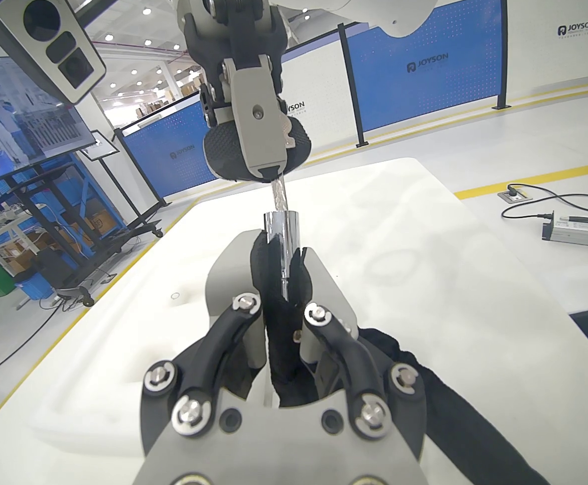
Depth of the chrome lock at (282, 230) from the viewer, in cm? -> approximately 11.8 cm
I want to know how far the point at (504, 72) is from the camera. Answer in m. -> approximately 2.253 m
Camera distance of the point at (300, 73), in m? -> approximately 2.579 m
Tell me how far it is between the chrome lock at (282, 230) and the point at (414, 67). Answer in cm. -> approximately 309.1 cm
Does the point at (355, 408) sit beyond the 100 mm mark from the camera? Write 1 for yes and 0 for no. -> 0
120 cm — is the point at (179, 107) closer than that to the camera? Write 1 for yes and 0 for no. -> 0
